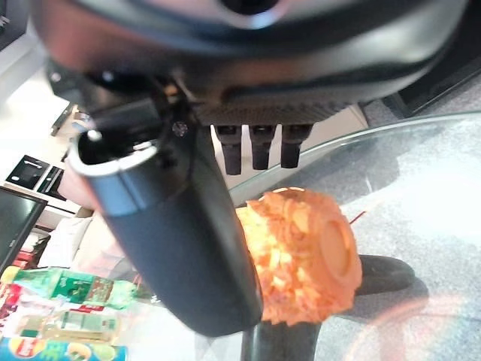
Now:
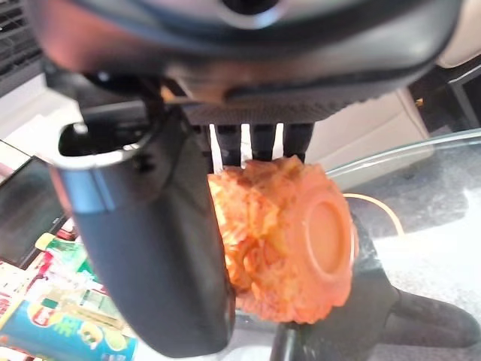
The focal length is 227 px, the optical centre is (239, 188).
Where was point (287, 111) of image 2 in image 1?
on the gripper
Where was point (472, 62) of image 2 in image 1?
hidden
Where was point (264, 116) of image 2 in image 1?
on the gripper
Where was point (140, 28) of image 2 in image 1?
on the gripper
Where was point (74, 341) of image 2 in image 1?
out of view
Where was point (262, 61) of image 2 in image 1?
on the gripper
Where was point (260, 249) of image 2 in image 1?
hidden
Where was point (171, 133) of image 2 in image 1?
on the gripper
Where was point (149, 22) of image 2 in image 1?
on the gripper
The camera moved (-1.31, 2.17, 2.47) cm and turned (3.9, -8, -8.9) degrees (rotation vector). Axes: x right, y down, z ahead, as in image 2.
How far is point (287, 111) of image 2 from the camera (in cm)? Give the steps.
Match in image 1: it moves with the camera, so can't triangulate
Depth by eye ≈ 7.2 cm
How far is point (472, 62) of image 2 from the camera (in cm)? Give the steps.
Match in image 1: hidden, so can't triangulate
Depth by eye ≈ 41.0 cm
